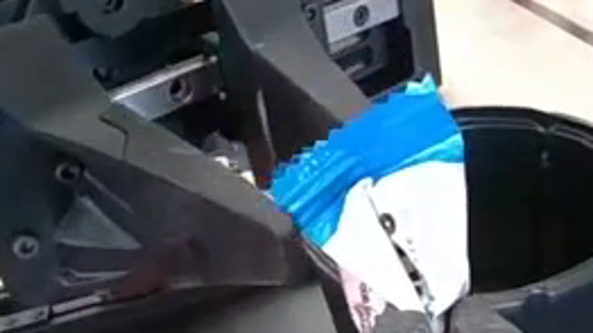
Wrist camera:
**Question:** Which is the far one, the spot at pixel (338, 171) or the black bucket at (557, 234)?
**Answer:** The black bucket at (557, 234) is deeper.

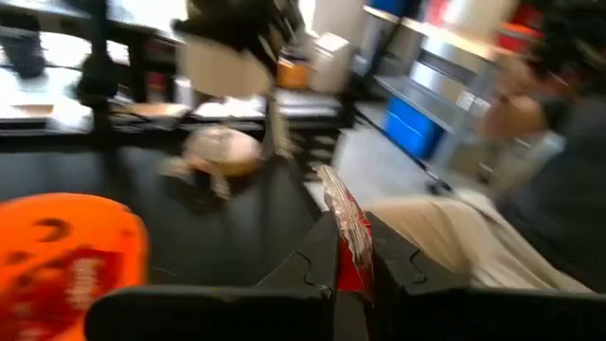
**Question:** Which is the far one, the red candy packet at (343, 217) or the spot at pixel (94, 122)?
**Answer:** The spot at pixel (94, 122) is deeper.

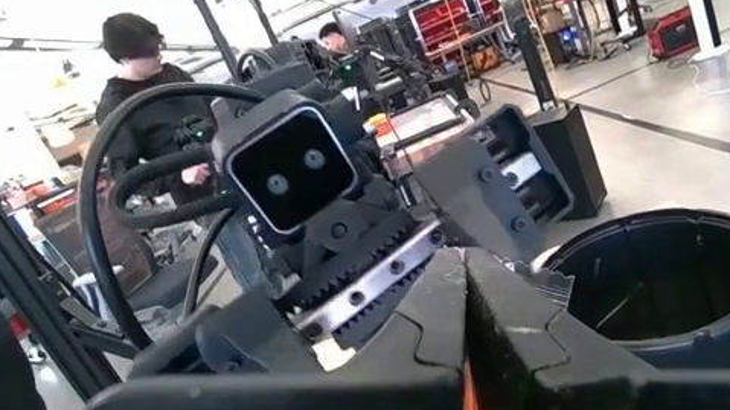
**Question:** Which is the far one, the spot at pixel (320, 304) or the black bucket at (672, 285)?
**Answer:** The black bucket at (672, 285) is deeper.

